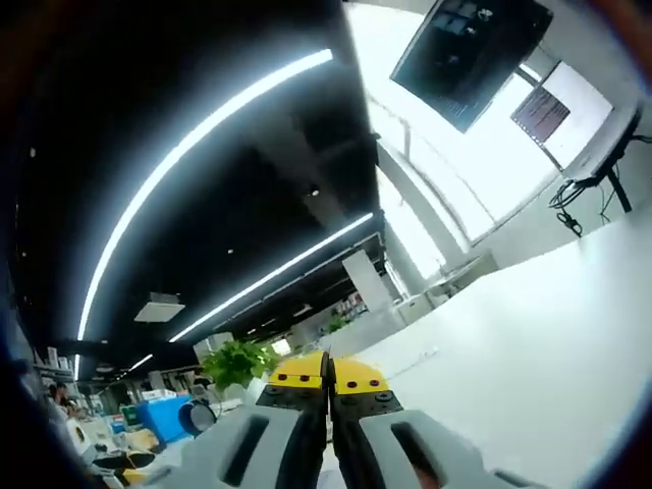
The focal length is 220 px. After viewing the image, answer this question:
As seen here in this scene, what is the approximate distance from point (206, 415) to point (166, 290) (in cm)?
380.5

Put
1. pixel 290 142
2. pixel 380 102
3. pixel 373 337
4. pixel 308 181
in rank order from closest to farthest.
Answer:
1. pixel 373 337
2. pixel 380 102
3. pixel 290 142
4. pixel 308 181

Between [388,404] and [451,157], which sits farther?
[451,157]

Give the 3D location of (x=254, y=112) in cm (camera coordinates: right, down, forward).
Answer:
(-81.5, -134.2, 164.7)

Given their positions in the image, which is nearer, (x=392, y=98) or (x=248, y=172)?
(x=392, y=98)

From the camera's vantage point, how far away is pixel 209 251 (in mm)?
2849

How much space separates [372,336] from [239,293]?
3812mm

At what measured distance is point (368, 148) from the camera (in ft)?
9.137

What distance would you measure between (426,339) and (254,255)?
3414mm

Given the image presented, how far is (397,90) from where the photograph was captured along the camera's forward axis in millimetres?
1487

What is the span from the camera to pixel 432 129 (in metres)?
1.491

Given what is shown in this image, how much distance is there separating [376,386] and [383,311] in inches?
43.28

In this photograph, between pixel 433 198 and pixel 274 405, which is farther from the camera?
pixel 433 198

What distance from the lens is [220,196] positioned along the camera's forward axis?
2.256 m

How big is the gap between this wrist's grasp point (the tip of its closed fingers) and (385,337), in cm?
103.8

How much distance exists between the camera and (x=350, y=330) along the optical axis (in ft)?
3.770

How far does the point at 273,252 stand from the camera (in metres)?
3.749

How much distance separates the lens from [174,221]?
82.33 inches

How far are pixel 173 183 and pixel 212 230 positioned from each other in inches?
38.46

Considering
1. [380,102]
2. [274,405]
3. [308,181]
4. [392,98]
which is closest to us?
[274,405]

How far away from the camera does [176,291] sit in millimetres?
3073

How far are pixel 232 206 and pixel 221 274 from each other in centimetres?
157.6

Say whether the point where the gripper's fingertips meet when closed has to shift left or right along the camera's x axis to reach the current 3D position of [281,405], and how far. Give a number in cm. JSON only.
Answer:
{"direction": "left", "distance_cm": 3.2}

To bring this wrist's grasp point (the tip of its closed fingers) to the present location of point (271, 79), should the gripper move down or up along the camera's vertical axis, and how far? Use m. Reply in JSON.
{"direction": "up", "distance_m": 1.422}

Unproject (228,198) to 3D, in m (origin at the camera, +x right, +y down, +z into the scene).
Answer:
(-1.352, -0.661, 2.354)

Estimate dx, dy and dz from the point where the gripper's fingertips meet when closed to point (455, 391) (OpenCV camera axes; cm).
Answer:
(14.5, 13.2, 8.6)

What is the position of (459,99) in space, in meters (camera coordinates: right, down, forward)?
(0.380, -0.480, 0.472)
